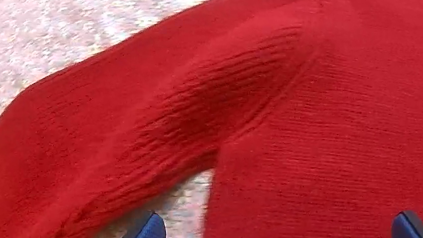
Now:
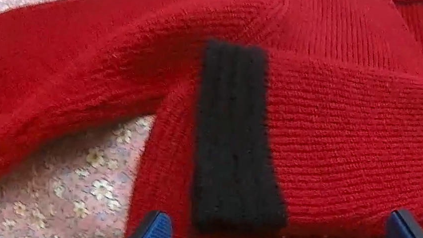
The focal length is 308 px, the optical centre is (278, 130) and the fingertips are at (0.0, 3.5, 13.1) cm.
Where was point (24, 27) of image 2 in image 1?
[60, 93]
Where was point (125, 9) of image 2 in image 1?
[157, 58]
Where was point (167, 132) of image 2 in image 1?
[226, 187]
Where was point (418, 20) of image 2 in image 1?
out of view
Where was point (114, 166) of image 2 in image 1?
[179, 227]
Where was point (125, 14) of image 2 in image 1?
[159, 64]
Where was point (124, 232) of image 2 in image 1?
out of view
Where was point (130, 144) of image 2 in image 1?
[191, 203]
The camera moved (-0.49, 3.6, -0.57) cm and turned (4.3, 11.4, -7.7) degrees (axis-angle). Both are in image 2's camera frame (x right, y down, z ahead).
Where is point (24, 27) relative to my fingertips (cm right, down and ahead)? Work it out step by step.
Match in image 1: (60, 93)
Lens distortion: too large to triangulate
Depth ≈ 14.8 cm
Right of the camera ≈ -17.5 cm
Down from the camera ≈ -7.0 cm
Offset = (right, down, depth) − fingertips = (-17.5, -7.0, 14.8) − (0.0, 3.5, 13.1) = (-17.5, -10.5, 1.7) cm
Would closing now pinch that exact spot? no
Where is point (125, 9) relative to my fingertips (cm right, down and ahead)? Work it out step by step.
Match in image 1: (157, 58)
Lens distortion: too large to triangulate
Depth ≈ 18.3 cm
Right of the camera ≈ -10.7 cm
Down from the camera ≈ -8.4 cm
Offset = (right, down, depth) − fingertips = (-10.7, -8.4, 18.3) − (0.0, 3.5, 13.1) = (-10.7, -11.9, 5.2) cm
Would closing now pinch that exact spot? no
